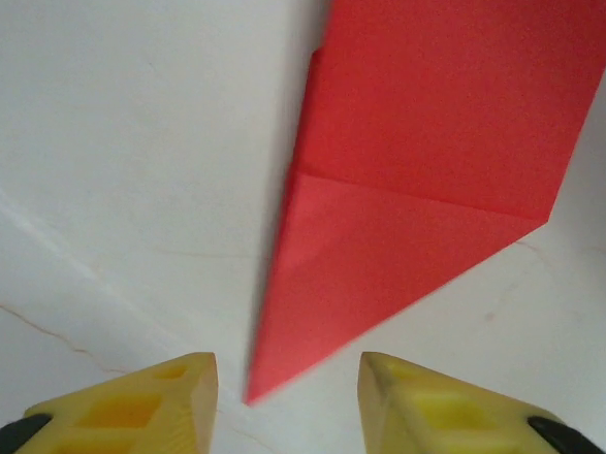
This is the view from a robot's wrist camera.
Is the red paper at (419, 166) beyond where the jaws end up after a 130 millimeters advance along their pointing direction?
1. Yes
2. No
2
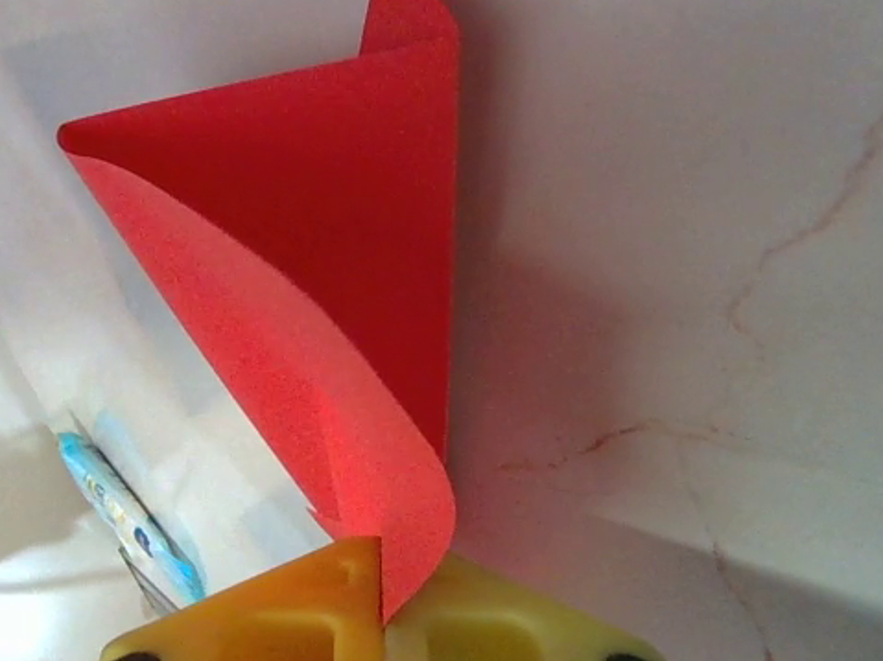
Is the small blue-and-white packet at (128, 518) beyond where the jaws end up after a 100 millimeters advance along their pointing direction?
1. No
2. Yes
2
